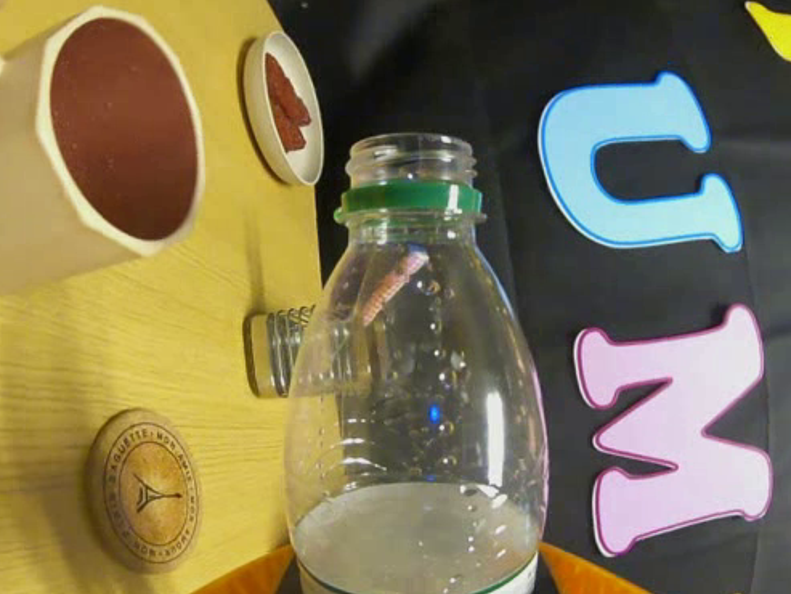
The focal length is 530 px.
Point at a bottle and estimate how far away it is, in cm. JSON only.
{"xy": [414, 453], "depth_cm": 9.9}
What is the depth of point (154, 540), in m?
0.23
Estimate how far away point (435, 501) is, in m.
0.10
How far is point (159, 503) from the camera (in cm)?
24.1
